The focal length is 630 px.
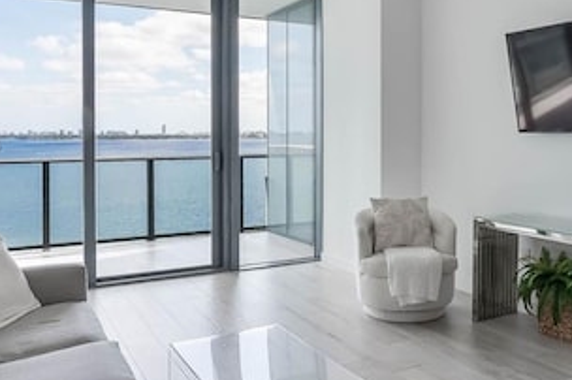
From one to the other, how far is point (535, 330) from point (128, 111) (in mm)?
3649

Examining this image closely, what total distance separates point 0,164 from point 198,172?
5.23 ft

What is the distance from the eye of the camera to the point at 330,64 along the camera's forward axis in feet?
19.1

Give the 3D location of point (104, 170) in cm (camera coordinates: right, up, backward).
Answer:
(-152, 18, -558)

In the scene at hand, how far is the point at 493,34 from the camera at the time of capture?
442cm

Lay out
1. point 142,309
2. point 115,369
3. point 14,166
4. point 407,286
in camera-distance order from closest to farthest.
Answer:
point 115,369 < point 407,286 < point 142,309 < point 14,166

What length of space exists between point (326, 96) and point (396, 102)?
0.97m

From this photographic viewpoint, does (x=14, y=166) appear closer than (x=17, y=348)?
No

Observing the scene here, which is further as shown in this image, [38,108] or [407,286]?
[38,108]

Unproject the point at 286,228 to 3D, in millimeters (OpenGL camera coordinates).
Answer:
(33, -375, -6352)

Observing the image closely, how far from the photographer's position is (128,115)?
547cm

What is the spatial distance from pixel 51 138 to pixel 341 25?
8.66ft

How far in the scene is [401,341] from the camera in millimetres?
3827

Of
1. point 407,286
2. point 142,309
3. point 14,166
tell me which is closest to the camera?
point 407,286

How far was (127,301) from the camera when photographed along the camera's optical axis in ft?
16.2

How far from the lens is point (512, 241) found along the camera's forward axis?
4130 mm

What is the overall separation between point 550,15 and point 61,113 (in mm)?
3833

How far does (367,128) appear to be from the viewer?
17.4 feet

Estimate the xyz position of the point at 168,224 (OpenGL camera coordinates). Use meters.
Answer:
(-1.11, -0.32, -6.27)

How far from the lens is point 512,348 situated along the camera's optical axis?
360 cm

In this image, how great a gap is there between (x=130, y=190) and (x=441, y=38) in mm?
3105

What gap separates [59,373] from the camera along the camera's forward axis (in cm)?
233

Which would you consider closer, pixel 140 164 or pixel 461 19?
pixel 461 19
